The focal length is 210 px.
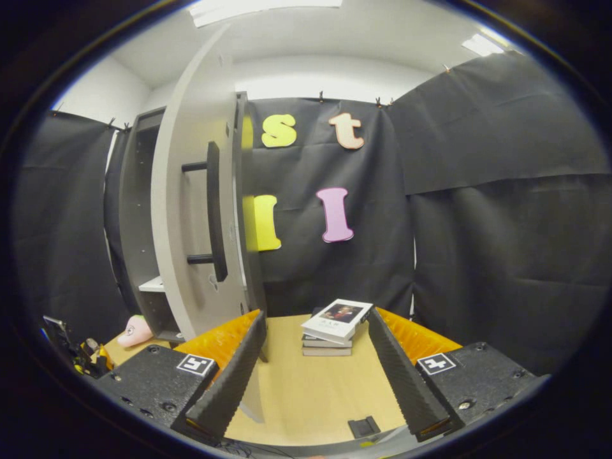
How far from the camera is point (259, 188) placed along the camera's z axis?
3.241 ft

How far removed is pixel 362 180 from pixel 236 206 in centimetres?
74.0

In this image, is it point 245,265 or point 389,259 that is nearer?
point 245,265

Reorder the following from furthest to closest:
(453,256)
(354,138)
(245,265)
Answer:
(354,138) → (453,256) → (245,265)

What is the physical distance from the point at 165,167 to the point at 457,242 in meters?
0.979

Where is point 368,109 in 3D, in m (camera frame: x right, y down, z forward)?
(0.378, -0.861, 1.037)

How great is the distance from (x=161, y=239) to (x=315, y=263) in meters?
0.921

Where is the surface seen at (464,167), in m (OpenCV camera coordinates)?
(0.654, -0.302, 0.627)

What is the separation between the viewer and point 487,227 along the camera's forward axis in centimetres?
56.4

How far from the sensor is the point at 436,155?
2.491ft

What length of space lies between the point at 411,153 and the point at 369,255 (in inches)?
26.13

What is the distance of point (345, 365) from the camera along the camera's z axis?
1.655 ft

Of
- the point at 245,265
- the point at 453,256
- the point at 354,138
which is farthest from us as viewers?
the point at 354,138

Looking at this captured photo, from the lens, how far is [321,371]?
0.488 m

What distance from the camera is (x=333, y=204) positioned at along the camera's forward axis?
1.019m

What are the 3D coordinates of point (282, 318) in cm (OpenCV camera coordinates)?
(-11.7, 47.6, 88.2)

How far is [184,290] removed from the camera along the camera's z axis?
147 mm

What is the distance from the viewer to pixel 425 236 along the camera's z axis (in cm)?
89.9

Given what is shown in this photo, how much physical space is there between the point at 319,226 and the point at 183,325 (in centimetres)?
91.2

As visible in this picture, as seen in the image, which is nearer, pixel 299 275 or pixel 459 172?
pixel 459 172

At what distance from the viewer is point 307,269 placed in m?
1.012

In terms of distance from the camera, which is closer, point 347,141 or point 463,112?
point 463,112

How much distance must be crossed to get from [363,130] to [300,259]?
0.898m
